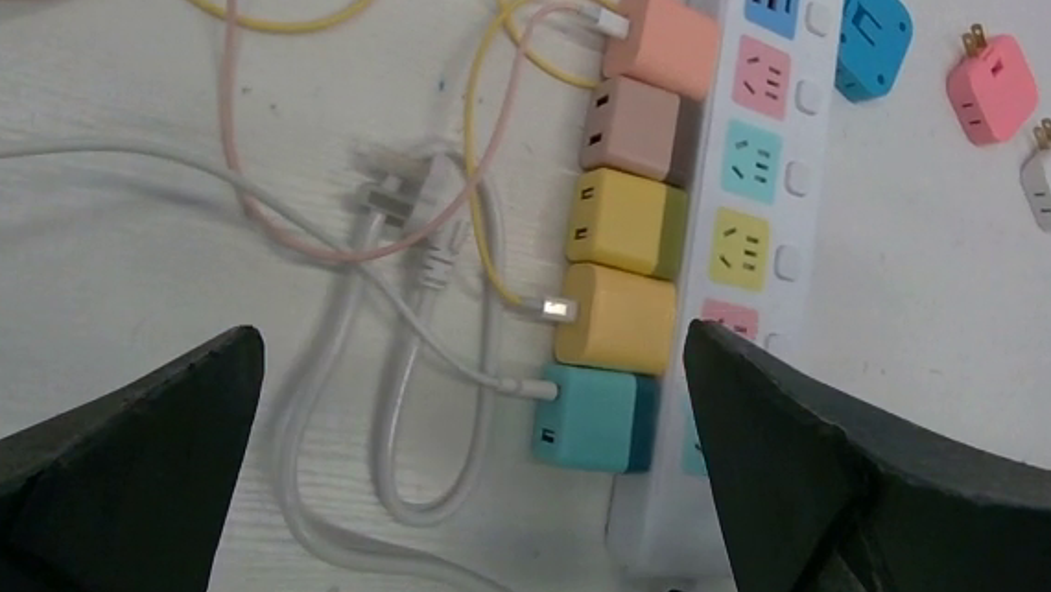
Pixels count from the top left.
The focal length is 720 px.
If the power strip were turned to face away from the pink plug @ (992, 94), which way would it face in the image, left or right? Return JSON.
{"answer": "left"}

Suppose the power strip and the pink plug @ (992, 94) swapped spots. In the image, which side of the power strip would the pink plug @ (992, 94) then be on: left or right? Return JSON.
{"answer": "left"}

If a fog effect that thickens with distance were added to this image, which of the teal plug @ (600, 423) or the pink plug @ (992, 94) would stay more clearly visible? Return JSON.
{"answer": "the teal plug"}

